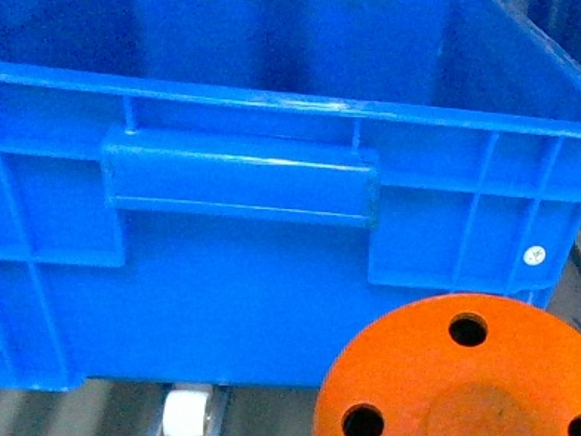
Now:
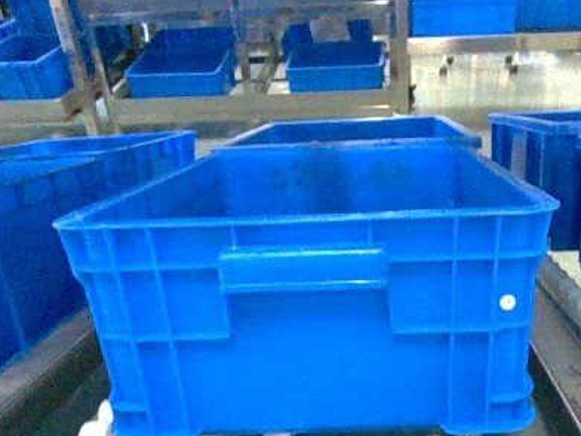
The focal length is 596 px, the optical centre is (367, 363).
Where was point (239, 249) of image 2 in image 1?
[137, 138]
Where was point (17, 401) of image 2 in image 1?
out of view
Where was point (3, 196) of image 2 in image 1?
out of view
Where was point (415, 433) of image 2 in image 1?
hidden
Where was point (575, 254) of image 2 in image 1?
hidden
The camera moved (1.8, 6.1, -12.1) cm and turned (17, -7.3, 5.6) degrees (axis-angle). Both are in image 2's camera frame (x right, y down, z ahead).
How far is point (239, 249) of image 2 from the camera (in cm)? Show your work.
In image 1: (137, 138)
Lens distortion: small
Corrected for the turn = (137, 138) rotated by (-17, 7.3, -5.6) degrees = (221, 347)
Disparity in y = 347 - 249 = 98 px
Pixels from centre = 347 - 363 = -16 px
Depth = (focal length * move down - pixels from centre * move ahead) / disparity = (596 * 6.1 - (-16) * (-12.1)) / 98 = (3635.6 - 193.6) / 98 = 3442 / 98 = 35.1 cm
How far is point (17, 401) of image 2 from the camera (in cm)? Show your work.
In image 1: out of view, so can't triangulate
Depth ≈ 49.4 cm
